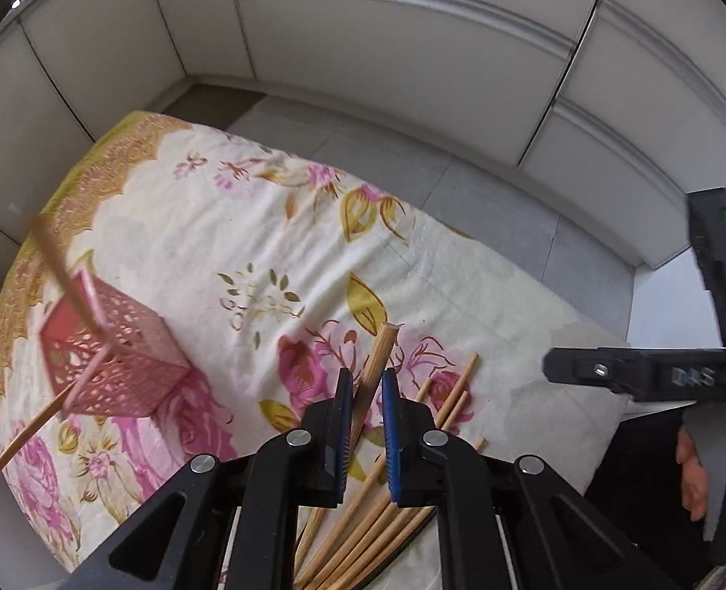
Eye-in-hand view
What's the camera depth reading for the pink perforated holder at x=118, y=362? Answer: 12.7 cm
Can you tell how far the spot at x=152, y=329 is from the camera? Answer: 16.8 cm
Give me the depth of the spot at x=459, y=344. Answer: 19.7 cm
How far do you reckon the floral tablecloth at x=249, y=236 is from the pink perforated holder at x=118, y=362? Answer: 14.0 cm
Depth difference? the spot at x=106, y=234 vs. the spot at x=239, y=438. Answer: 5.9 cm
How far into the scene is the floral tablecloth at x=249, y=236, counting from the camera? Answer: 23.1 cm
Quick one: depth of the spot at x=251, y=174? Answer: 25.3 cm
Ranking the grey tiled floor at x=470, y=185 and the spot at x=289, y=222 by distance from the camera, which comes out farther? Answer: the grey tiled floor at x=470, y=185
